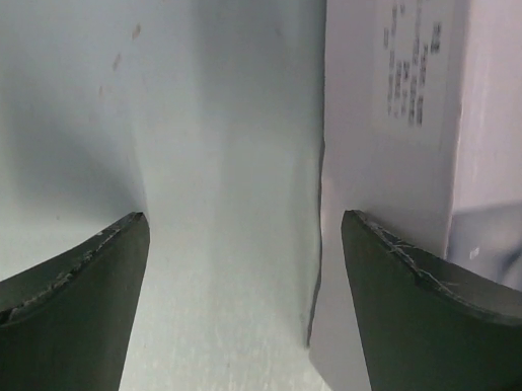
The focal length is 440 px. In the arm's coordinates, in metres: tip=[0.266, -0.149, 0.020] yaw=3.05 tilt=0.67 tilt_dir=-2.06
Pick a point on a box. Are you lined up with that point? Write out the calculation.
Box: pixel (499, 37)
Where the gripper would land if lowered vertically: (232, 210)
Error right in the image ≈ 0.044 m
Error up in the image ≈ 0.059 m
Image right, in the arm's axes = (cos(yaw), sin(yaw)) = (cos(3.05), sin(3.05)) = (-0.996, 0.091)
Image up, in the arm's axes = (-sin(yaw), cos(yaw)) = (-0.091, -0.996)
Move = error right × image right + error up × image up = 0.044 × (-0.996, 0.091) + 0.059 × (-0.091, -0.996) = (-0.049, -0.055) m
New position = tip + move = (0.266, -0.149) + (-0.049, -0.055) = (0.217, -0.204) m
Distance to move = √((-0.049)² + (-0.055)²) = 0.074 m
Lined up (within 0.02 m)? 0.074 ≥ 0.02, so no
